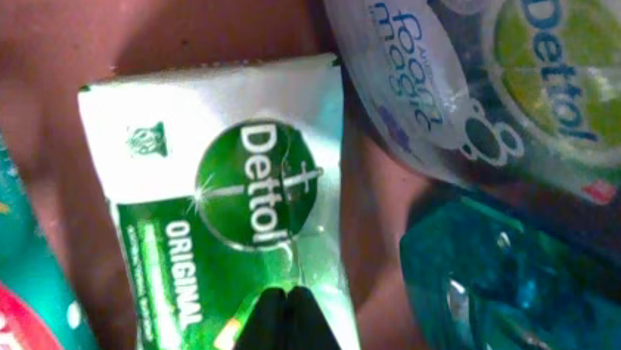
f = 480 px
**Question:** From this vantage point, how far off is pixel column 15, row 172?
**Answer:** approx. 4.3 in

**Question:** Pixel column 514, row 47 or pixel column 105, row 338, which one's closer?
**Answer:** pixel column 514, row 47

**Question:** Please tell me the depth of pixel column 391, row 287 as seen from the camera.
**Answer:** approx. 6.0 in

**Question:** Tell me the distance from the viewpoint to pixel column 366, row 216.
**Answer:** approx. 5.7 in

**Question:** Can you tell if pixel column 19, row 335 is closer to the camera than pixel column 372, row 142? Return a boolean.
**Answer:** true

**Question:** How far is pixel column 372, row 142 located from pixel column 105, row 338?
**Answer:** approx. 3.6 in

